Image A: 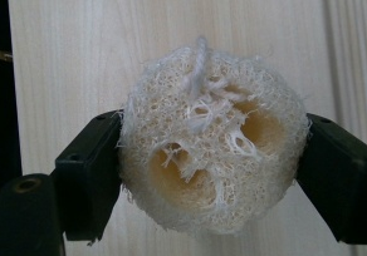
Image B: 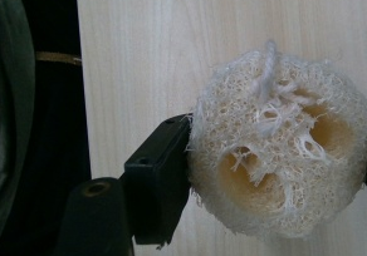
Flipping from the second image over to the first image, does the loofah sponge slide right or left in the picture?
left
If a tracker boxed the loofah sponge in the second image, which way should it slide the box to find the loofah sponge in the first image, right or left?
left
